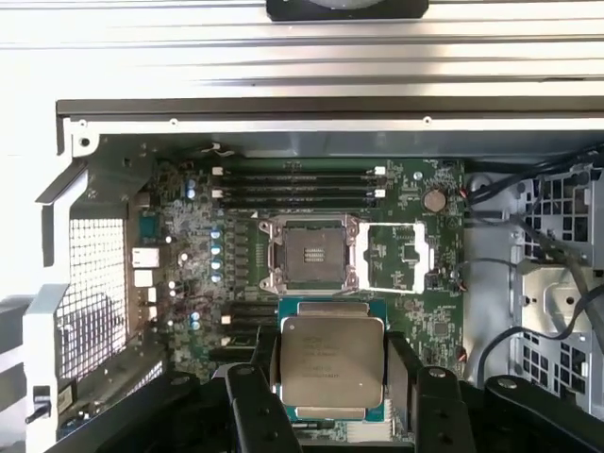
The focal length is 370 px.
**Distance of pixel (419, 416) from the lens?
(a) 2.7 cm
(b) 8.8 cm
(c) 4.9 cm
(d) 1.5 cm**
(b) 8.8 cm

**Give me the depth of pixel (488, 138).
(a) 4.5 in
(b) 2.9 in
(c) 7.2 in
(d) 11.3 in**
(d) 11.3 in

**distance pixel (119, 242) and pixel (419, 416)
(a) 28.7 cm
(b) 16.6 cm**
(a) 28.7 cm

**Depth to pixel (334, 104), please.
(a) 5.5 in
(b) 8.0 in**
(b) 8.0 in

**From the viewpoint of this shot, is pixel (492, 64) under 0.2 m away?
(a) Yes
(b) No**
(b) No

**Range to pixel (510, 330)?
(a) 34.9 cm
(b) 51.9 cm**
(a) 34.9 cm

